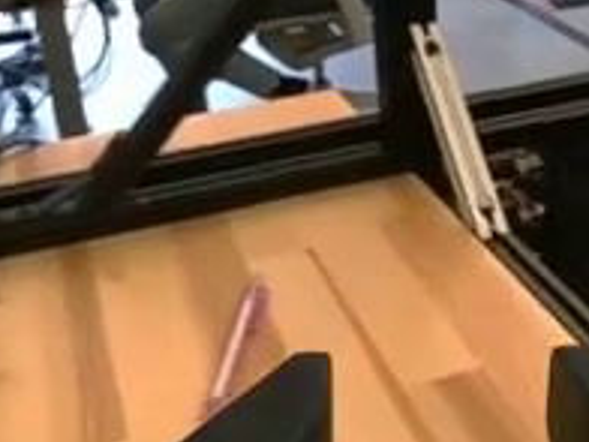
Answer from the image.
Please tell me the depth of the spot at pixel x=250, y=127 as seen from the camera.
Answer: I'd estimate 80.4 centimeters.
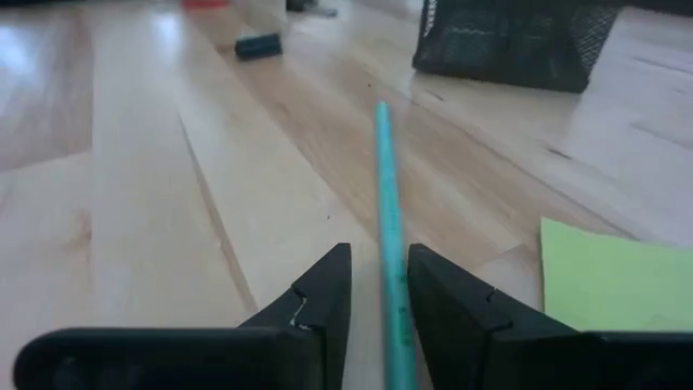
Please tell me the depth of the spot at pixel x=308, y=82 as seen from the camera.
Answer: I'd estimate 21.6 centimeters.
